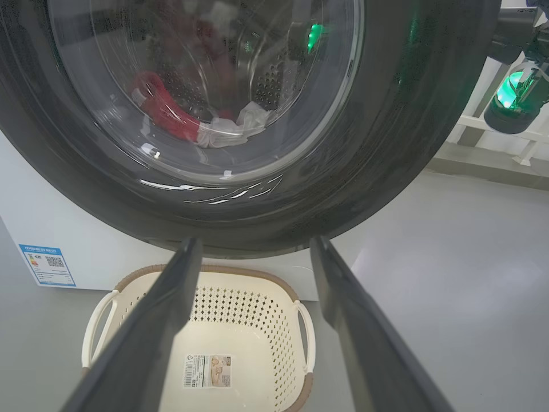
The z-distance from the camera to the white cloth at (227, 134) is 42.5 cm.
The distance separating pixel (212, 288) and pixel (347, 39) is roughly 41.4 cm.
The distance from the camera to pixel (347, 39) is 30.2 cm.
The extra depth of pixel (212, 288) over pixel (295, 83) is 11.7 cm.
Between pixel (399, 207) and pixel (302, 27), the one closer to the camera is pixel (302, 27).
